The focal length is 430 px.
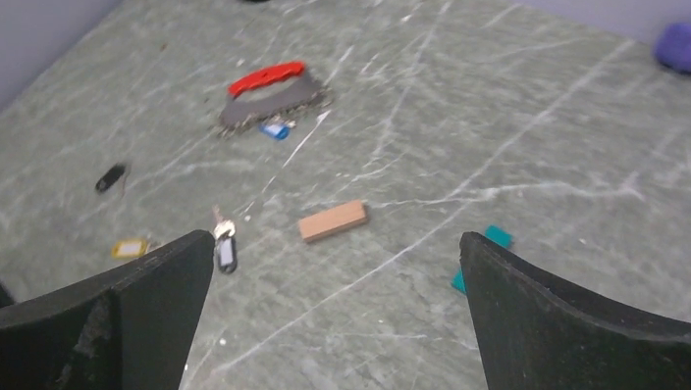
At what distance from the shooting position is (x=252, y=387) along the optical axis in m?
0.43

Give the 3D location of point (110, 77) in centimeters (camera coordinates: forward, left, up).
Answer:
(68.6, 38.1, 19.0)

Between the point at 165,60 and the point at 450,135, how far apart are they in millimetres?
469

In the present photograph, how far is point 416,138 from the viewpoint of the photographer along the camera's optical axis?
0.52 meters

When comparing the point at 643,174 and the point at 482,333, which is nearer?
the point at 482,333

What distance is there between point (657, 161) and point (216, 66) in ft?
1.93

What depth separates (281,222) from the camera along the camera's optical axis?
0.51 m

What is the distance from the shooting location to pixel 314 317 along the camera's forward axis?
451 millimetres

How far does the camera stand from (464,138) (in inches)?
19.78

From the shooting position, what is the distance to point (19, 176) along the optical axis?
63.5 cm

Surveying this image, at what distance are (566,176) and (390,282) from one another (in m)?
0.22

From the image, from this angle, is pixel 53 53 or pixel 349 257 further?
pixel 53 53

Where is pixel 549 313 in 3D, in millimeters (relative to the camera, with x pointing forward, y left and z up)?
(81, -39, -23)

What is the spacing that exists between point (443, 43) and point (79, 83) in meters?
0.58

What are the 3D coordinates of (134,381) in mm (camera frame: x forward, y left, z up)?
(97, 48, -42)

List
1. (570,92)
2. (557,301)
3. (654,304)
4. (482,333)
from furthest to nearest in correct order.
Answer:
(570,92), (654,304), (482,333), (557,301)

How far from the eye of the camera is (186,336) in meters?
0.13

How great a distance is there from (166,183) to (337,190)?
0.24 metres

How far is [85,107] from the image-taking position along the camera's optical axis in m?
0.67

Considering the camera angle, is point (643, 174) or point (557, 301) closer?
point (557, 301)

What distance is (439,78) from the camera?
0.55m

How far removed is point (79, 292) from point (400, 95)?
49.8 centimetres

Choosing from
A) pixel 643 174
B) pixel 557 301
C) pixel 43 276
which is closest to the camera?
pixel 557 301
